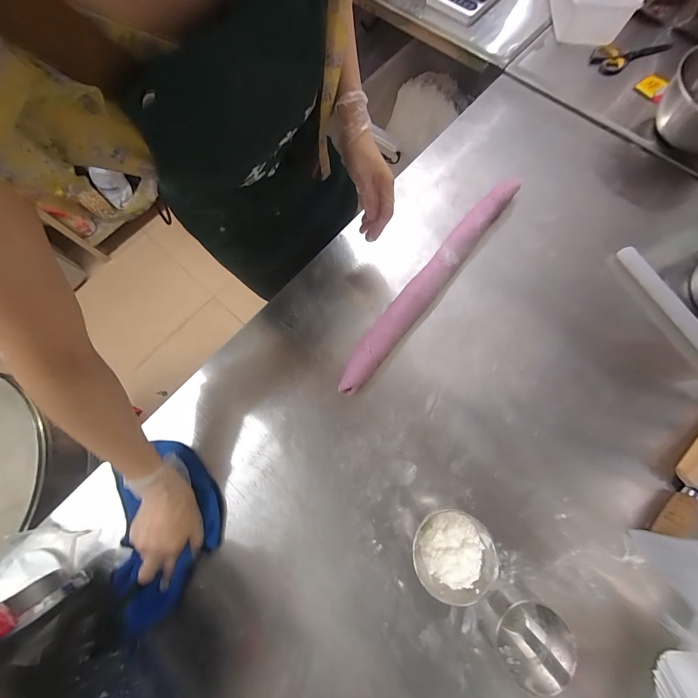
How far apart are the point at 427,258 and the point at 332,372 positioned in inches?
11.28

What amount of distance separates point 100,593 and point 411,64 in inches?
73.99

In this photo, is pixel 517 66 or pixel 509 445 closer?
pixel 509 445

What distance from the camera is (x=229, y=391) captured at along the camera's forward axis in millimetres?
523

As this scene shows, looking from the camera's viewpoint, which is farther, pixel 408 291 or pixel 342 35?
pixel 408 291

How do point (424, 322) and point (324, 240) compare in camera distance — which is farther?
point (324, 240)

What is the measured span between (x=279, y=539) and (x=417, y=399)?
0.999 ft

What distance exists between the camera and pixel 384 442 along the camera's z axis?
494 millimetres

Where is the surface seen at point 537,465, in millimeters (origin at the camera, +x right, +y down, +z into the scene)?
(297, 184, 474)

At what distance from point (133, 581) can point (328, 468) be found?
30.8 cm

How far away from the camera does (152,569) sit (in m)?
0.421

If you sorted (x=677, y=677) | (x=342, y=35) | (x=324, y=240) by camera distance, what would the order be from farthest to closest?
(x=324, y=240) → (x=677, y=677) → (x=342, y=35)

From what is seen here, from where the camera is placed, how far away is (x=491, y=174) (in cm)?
66.6

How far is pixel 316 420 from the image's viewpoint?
1.647ft

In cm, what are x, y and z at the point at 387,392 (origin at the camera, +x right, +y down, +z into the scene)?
(6.6, 7.6, 52.0)

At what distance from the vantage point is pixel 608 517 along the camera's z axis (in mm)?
531

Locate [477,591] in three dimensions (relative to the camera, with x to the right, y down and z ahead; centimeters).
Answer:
(17.2, 32.4, 40.1)

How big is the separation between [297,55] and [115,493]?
25.80 inches

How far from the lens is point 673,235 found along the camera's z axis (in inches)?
25.39

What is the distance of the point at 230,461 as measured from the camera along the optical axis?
0.494 m

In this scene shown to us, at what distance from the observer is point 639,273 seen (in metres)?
0.557

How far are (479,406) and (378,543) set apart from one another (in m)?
0.267

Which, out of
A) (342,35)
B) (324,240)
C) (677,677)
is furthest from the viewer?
(324,240)
